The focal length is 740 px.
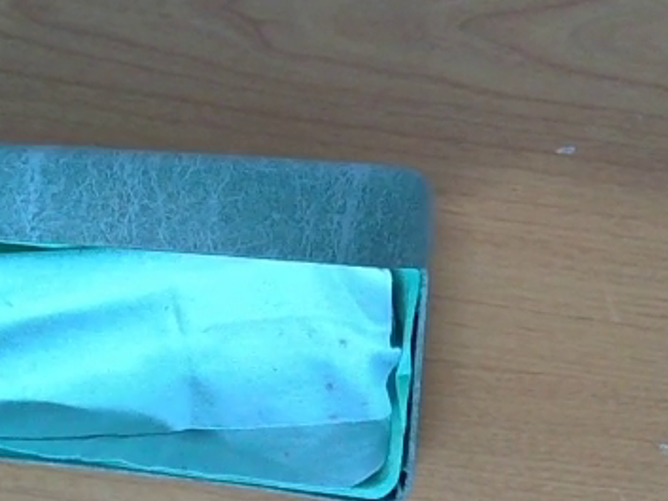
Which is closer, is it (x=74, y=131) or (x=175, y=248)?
(x=175, y=248)

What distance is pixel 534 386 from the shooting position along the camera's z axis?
19.5cm

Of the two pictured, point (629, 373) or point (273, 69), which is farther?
point (273, 69)

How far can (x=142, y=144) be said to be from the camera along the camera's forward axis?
217mm

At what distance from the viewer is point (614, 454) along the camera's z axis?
0.625 ft

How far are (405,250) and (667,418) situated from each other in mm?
110

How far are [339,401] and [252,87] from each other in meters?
0.09

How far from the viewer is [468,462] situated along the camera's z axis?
195 mm

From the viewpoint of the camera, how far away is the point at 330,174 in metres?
0.12

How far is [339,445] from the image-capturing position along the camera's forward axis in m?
0.19

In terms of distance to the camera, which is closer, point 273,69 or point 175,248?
point 175,248

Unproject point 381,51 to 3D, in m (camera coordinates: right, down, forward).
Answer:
(0.013, -0.055, 0.209)

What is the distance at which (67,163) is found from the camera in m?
0.13

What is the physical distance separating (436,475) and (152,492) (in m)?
0.08

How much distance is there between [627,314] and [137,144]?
0.473ft

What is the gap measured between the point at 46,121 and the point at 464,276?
0.13 metres

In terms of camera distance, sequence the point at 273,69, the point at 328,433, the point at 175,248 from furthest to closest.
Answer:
the point at 273,69
the point at 328,433
the point at 175,248

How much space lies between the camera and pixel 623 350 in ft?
0.63

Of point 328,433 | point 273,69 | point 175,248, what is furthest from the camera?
point 273,69

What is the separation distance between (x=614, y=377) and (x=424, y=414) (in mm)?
51

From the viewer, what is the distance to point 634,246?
195mm

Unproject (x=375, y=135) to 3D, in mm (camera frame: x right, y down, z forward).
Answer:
(12, -31, 207)

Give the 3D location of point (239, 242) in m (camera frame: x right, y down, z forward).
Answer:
(-0.016, -0.001, 0.126)
